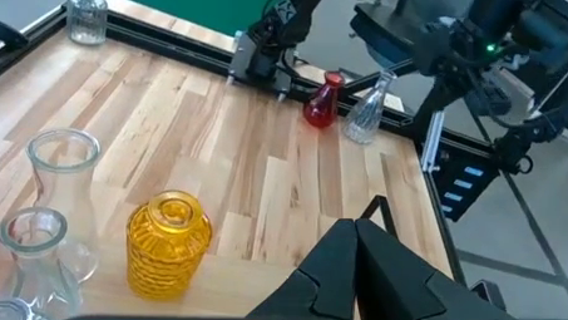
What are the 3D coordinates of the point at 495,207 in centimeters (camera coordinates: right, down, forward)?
(131.5, 29.6, 240.2)

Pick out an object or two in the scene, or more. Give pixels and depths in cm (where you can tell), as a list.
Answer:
- red vase (321, 101): 77.7 cm
- clear vase (365, 117)

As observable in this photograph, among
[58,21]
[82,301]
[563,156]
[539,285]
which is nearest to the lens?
[82,301]

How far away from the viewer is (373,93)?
0.77 meters

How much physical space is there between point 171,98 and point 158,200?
39.1 centimetres

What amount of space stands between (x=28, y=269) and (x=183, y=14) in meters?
1.68

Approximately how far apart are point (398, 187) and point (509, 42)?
12.94 inches

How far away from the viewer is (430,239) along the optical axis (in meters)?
0.66

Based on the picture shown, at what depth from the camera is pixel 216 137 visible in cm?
68.2

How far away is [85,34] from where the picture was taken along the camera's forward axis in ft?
2.48

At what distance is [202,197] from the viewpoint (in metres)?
0.57

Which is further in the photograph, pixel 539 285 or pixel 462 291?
pixel 539 285

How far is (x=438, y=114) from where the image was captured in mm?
816

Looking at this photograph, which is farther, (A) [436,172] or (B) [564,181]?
(B) [564,181]

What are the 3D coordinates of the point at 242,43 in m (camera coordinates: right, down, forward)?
(-0.082, -0.237, 0.842)

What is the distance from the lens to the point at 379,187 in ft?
2.35

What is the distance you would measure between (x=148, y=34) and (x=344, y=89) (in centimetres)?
40.4

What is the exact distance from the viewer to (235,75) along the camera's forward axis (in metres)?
0.82
